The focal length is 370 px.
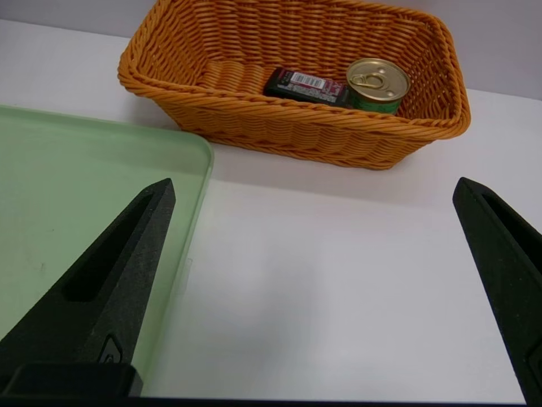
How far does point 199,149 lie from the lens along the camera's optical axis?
14.27 inches

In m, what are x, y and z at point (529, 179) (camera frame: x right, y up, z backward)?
(0.274, 0.025, -0.377)

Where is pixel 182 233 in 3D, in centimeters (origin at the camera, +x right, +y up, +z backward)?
(-7.4, -2.5, -31.2)

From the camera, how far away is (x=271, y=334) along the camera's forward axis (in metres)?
0.269

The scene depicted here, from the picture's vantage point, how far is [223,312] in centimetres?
27.6

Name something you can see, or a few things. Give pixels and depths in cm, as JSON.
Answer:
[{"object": "orange basket", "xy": [289, 122], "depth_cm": 30.8}]

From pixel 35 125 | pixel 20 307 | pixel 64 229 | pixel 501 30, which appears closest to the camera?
pixel 20 307

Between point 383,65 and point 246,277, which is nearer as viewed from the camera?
point 246,277

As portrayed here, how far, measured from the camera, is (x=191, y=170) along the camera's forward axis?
1.150ft

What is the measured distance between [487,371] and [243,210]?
0.228 metres

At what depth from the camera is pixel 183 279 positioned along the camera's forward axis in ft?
0.948

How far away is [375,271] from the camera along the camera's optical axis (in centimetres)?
30.3

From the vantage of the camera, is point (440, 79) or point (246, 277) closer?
point (246, 277)

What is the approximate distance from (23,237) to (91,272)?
10.59 inches

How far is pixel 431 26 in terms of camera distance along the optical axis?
1.251 feet

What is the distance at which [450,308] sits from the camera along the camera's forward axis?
11.34 inches

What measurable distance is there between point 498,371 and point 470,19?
0.358 meters

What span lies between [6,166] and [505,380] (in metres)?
0.450
